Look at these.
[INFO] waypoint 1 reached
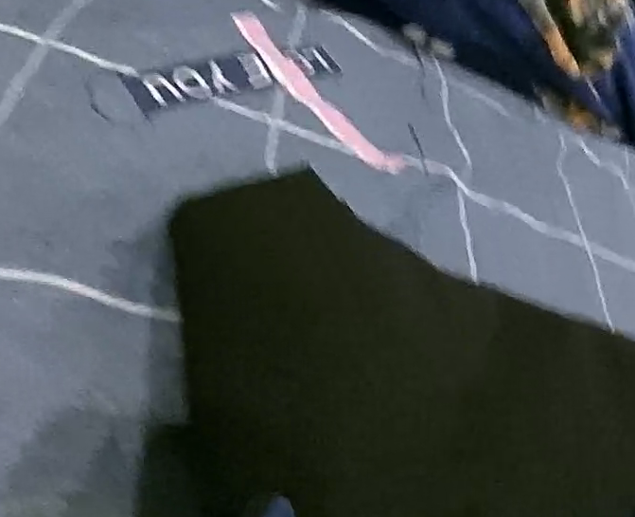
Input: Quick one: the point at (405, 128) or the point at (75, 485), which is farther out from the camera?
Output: the point at (405, 128)
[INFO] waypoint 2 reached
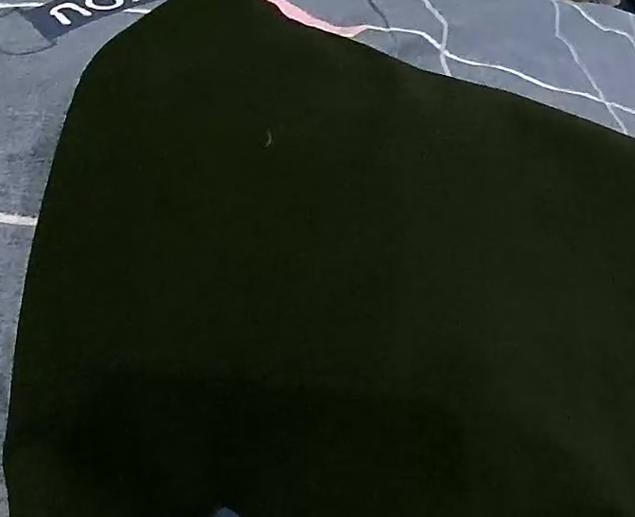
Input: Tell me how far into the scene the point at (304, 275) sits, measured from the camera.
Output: 0.140 m
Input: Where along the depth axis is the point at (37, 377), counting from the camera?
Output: 0.123 m
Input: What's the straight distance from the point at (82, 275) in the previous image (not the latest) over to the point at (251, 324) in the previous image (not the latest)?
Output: 0.063 m
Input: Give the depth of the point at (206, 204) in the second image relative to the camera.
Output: 0.145 m
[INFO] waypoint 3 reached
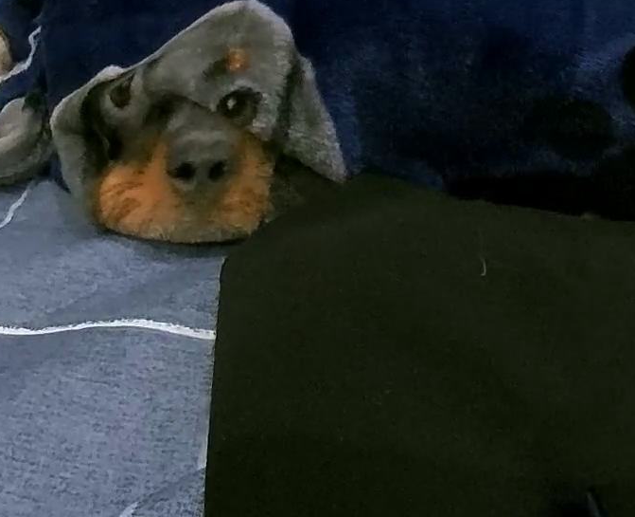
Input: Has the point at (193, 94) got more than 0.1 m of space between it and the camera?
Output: yep
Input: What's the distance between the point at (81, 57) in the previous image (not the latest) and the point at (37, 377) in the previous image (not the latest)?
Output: 0.134 m
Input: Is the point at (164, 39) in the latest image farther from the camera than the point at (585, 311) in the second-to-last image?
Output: yep
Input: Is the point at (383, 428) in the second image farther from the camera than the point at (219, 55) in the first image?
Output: nope
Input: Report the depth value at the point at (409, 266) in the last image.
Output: 0.151 m
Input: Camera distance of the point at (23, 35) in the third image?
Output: 0.307 m
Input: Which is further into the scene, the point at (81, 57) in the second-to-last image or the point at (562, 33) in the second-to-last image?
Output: the point at (562, 33) in the second-to-last image
